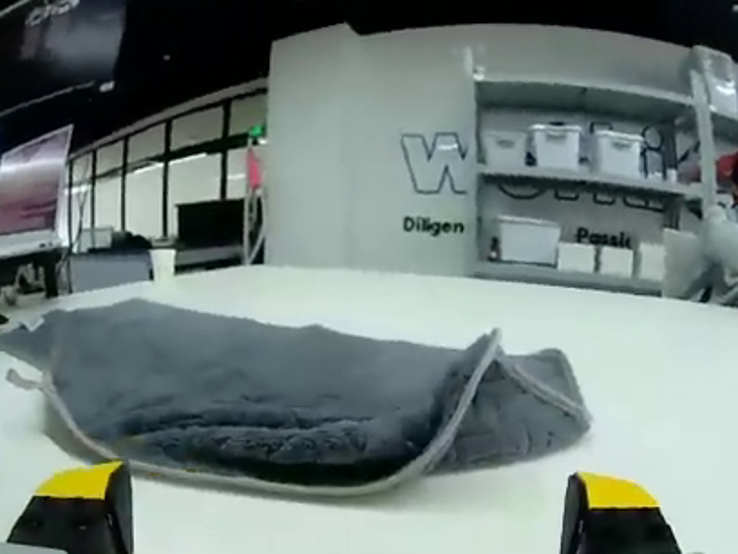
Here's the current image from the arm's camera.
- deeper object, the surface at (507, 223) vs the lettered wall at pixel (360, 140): the lettered wall at pixel (360, 140)
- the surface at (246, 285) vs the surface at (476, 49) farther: the surface at (476, 49)
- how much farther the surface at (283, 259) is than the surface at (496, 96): 2.7 ft
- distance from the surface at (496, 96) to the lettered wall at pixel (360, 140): 3.7 ft
